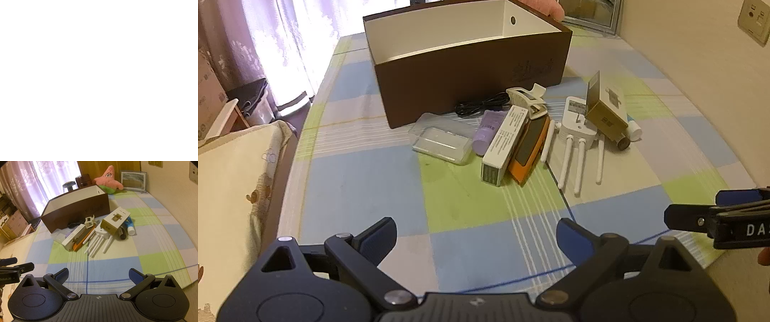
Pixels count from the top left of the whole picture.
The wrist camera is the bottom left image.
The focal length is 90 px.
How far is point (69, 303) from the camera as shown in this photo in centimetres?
4.8

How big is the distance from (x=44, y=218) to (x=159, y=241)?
0.520 m

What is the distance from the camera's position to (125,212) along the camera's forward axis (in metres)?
0.356

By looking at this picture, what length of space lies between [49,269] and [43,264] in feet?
0.163

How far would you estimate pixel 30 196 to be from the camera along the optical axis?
1.278 m

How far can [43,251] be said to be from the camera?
1.278 ft

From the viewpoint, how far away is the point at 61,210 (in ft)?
1.248

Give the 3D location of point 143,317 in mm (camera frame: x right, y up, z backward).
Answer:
(25, -38, -35)

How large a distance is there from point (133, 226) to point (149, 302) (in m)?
0.372

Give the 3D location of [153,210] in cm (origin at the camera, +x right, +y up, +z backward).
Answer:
(30.4, 20.3, -42.3)

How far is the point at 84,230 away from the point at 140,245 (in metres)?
0.235

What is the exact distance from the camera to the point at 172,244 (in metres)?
0.282

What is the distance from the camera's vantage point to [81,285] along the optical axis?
268 millimetres

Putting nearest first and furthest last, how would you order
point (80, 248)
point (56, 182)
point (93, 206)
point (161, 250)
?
point (161, 250) < point (80, 248) < point (93, 206) < point (56, 182)

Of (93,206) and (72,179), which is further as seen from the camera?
(72,179)

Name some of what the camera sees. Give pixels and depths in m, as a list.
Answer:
- dark cylinder (121, 233): 0.330 m
- blue-and-white tube (129, 225): 0.350 m

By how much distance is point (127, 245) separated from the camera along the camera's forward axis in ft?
1.067

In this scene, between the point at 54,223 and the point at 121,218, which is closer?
the point at 121,218
